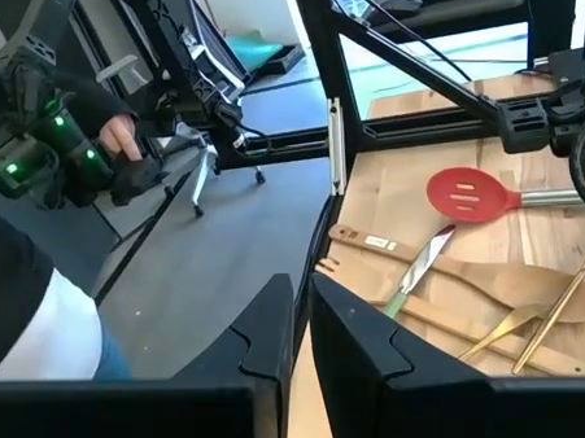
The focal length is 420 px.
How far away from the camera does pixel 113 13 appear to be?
244.7cm

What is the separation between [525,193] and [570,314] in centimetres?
17.5

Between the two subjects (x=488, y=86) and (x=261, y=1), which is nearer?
(x=488, y=86)

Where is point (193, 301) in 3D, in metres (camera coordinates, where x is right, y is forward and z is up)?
(-0.442, 1.848, -0.367)

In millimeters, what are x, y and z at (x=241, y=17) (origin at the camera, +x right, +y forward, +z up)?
(-459, 3725, 1813)

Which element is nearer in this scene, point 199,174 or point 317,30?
point 317,30

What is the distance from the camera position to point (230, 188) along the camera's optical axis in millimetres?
2467

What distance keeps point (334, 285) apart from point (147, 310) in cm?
197.6

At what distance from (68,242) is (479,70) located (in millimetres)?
2053

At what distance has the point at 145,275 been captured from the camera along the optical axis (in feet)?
6.92

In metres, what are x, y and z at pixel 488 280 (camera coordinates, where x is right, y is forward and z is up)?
(0.207, 0.460, -0.065)

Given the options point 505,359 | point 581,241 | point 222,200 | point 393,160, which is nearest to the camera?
point 505,359

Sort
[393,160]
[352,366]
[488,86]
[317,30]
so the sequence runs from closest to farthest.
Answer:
[352,366] < [317,30] < [393,160] < [488,86]

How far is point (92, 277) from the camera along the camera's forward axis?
87.38 inches

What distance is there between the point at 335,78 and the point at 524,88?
0.32m

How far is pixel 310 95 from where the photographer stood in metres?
2.99

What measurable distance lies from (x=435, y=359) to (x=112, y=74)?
9.130ft

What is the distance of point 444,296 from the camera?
467 millimetres

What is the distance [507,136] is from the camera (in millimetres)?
372

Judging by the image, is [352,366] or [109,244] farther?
[109,244]

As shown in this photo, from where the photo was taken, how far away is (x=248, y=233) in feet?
6.84

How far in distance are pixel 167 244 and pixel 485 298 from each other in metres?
2.01

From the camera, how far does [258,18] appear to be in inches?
145.46
